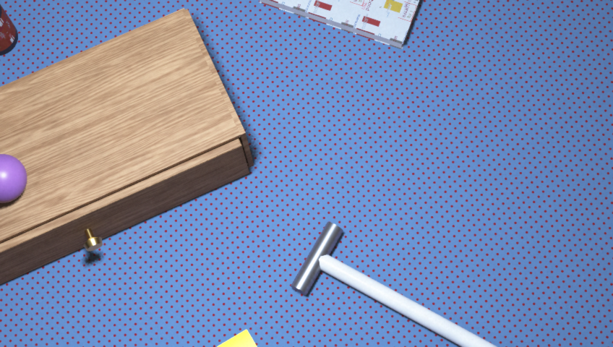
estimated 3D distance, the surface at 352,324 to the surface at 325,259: 0.1 m
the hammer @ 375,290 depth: 1.7 m
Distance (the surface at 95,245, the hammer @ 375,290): 0.4 m
